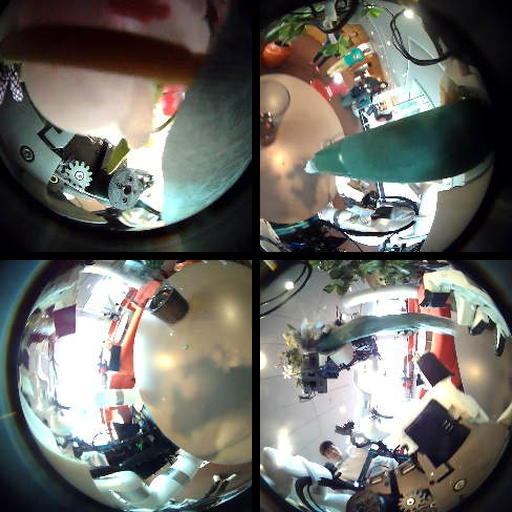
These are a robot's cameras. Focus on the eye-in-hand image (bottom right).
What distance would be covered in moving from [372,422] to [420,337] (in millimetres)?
2407

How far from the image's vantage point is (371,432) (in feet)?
1.199

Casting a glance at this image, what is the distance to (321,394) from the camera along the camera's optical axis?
1490mm

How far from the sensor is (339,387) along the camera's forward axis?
2.093 meters

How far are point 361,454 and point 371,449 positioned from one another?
128mm

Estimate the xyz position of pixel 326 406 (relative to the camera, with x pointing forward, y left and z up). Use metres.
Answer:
(1.649, 1.495, -0.542)

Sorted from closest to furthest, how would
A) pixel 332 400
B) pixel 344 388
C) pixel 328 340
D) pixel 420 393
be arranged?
1. pixel 328 340
2. pixel 420 393
3. pixel 332 400
4. pixel 344 388

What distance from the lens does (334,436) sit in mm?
1824

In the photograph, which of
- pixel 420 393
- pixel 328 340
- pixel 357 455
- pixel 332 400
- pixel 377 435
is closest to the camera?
pixel 328 340

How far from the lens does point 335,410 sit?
1942mm

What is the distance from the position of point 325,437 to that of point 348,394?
156.6cm

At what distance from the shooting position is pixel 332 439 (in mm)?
1776

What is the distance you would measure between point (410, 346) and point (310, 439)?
4720 millimetres

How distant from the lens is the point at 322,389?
15.7 cm

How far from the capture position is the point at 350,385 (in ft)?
8.721

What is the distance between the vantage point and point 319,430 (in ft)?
4.450

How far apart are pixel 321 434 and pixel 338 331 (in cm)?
241.0

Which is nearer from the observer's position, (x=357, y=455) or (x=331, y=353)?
(x=331, y=353)

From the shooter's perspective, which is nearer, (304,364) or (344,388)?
(304,364)

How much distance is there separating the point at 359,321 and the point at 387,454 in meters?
0.839

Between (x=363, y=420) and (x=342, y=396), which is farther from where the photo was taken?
(x=342, y=396)

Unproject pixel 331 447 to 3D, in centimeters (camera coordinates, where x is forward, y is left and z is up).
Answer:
(59.9, 56.0, -68.7)

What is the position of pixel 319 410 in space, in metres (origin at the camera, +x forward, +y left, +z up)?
(1.417, 1.541, -0.603)
